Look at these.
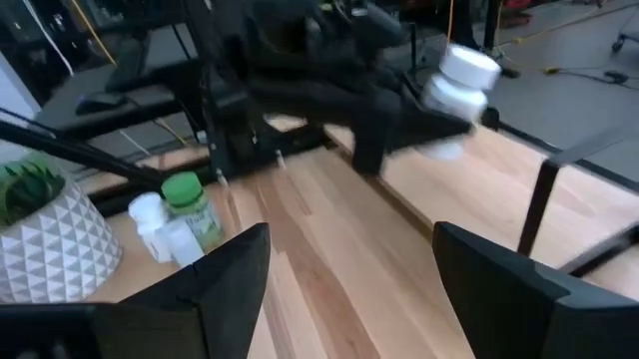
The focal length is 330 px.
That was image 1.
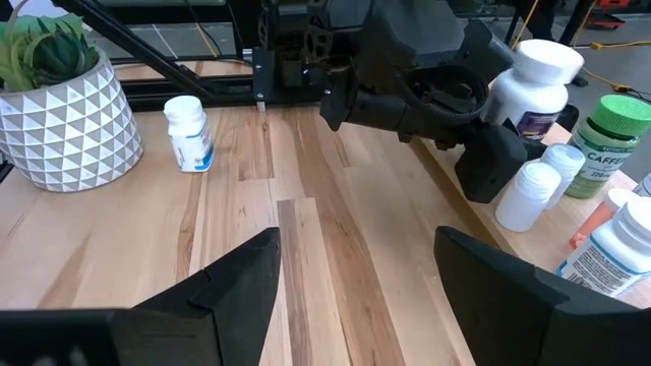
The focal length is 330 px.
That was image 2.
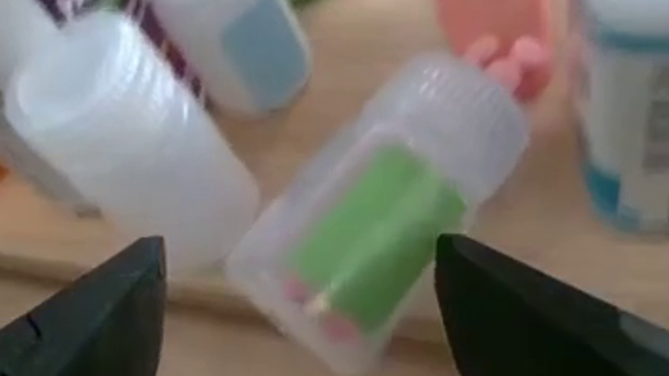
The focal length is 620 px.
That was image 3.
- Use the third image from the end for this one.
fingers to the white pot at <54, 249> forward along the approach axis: 8.3 inches
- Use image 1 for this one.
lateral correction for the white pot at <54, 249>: left
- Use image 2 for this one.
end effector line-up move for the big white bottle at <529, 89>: right 6.3 inches and up 1.2 inches
